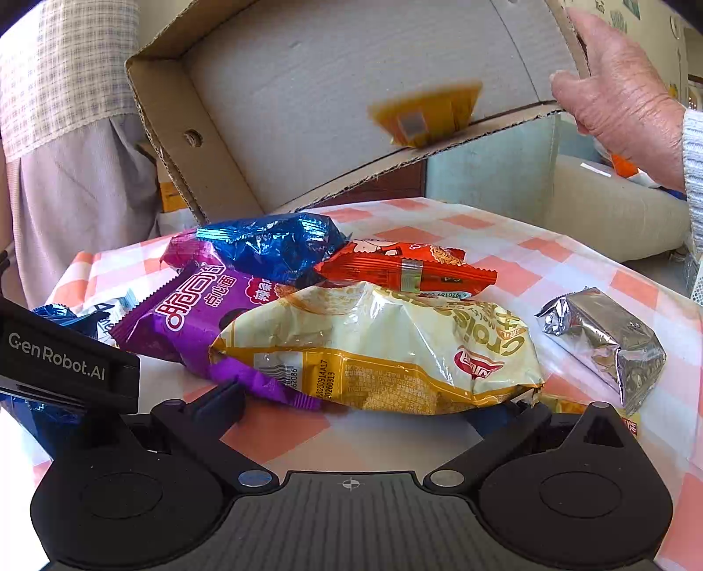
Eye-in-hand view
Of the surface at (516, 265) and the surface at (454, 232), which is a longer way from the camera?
surface at (454, 232)
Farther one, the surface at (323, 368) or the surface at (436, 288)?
surface at (436, 288)
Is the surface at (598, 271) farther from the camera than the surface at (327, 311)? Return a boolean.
true
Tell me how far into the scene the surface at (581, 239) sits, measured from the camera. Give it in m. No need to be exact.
0.57
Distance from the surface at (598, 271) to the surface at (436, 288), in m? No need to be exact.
0.23
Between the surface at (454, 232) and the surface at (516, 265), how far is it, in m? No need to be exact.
0.09
